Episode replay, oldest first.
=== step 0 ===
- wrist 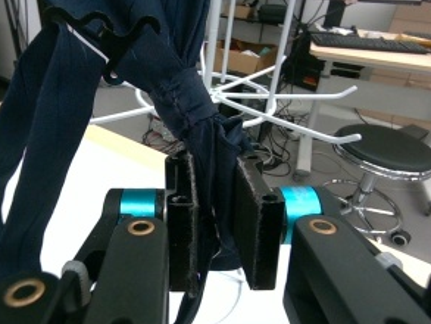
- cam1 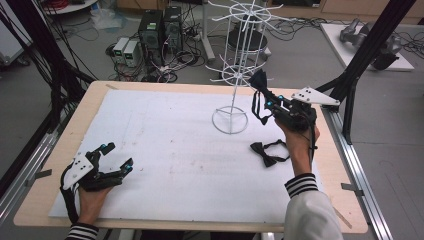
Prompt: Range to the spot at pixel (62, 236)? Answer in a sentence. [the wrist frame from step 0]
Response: The spot at pixel (62, 236) is at a depth of 358mm.

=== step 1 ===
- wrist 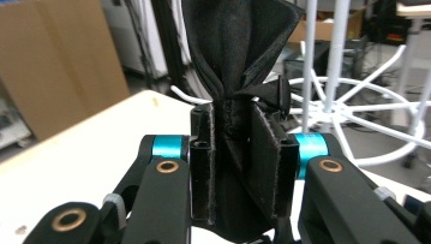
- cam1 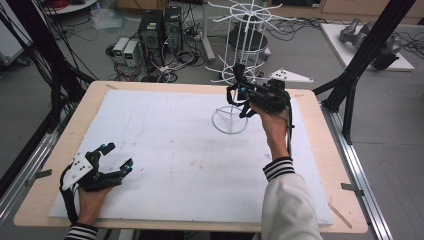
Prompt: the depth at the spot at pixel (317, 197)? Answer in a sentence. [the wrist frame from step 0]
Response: The range from the camera to the spot at pixel (317, 197) is 87mm.

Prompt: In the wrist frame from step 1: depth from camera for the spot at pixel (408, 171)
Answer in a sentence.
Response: The spot at pixel (408, 171) sits 1182mm from the camera.

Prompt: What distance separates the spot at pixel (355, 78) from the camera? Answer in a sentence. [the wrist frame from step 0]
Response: As far as I can tell, the spot at pixel (355, 78) is 1776mm from the camera.

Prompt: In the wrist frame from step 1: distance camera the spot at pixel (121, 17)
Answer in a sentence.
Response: In camera coordinates, the spot at pixel (121, 17) has a depth of 2145mm.

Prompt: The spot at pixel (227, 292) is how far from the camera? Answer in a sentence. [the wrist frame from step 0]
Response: The z-distance from the camera to the spot at pixel (227, 292) is 325mm.

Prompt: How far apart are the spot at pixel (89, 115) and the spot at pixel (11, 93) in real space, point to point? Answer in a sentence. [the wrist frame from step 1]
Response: In the real scene, the spot at pixel (89, 115) and the spot at pixel (11, 93) are separated by 520mm, point to point.

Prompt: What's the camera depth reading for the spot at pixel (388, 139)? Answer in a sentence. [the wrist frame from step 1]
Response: Relative to the camera, the spot at pixel (388, 139) sits at a depth of 1425mm.

